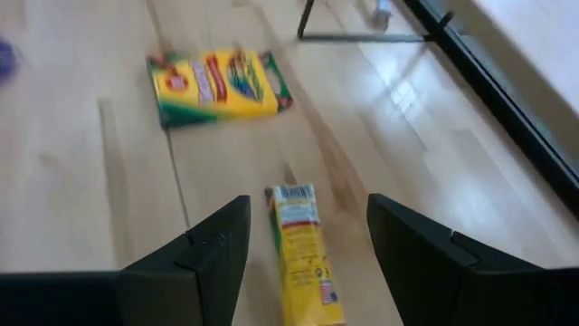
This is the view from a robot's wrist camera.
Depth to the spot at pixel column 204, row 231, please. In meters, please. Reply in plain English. The camera depth at the spot at pixel column 204, row 231 is 0.074 meters.
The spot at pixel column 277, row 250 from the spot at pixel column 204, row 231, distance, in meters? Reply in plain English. distance from the spot at pixel column 277, row 250 to the spot at pixel column 204, row 231 is roughly 0.132 meters
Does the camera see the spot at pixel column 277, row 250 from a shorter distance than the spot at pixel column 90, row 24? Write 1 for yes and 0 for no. 1
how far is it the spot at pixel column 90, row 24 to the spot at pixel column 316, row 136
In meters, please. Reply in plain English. The spot at pixel column 90, row 24 and the spot at pixel column 316, row 136 sit about 0.228 meters from each other.
